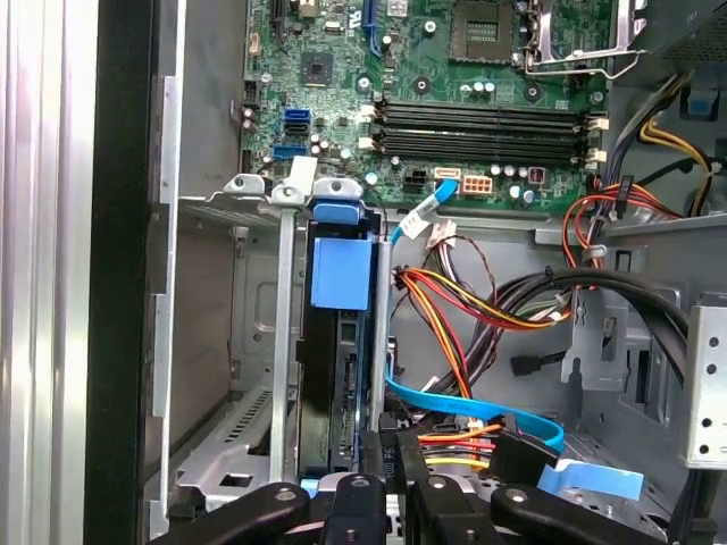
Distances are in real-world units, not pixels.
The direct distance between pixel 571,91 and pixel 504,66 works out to 0.049 meters.
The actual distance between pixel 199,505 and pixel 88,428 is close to 0.049 meters.
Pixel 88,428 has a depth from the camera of 0.155 meters.
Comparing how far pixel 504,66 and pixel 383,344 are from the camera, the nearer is pixel 383,344.
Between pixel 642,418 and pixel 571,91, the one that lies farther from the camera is pixel 571,91.
